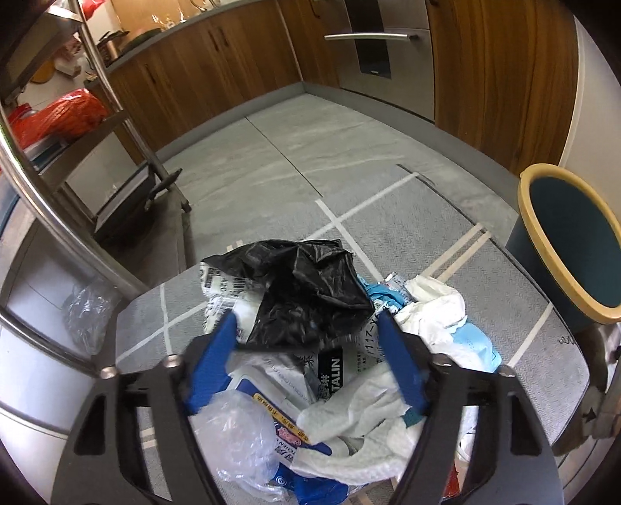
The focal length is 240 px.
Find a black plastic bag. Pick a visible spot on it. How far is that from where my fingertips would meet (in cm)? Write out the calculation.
Where the fingertips would meet: pixel (307, 317), depth ≈ 13.1 cm
Black plastic bag: pixel (315, 302), depth ≈ 12.2 cm
Ahead = object depth - fingertip depth = 12.2 - 13.1 = -0.9 cm
Right of the fingertips ≈ 0.4 cm
Down from the fingertips ≈ -1.0 cm
Total distance = √(ahead² + right² + down²) = √((-0.9)² + 0.4² + (-1.0)²) = 1.4 cm
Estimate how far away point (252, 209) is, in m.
0.703
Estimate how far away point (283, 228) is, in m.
0.293
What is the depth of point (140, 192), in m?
0.552
